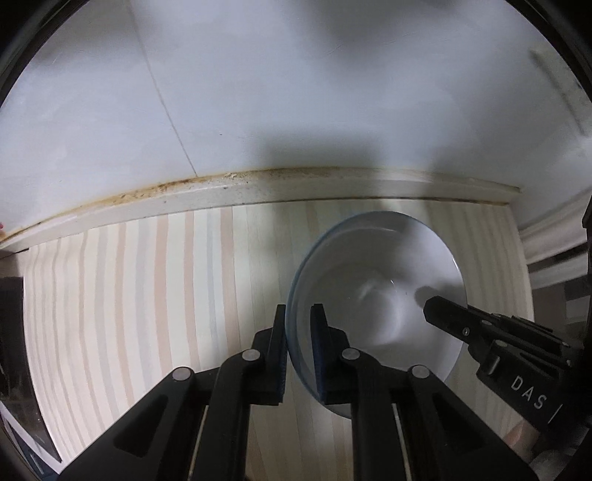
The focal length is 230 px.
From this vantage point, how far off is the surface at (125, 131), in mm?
142

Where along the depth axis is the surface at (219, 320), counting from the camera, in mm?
218

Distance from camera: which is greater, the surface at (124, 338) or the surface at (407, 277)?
surface at (124, 338)

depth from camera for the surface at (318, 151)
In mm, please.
219

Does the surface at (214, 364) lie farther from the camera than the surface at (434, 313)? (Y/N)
Y

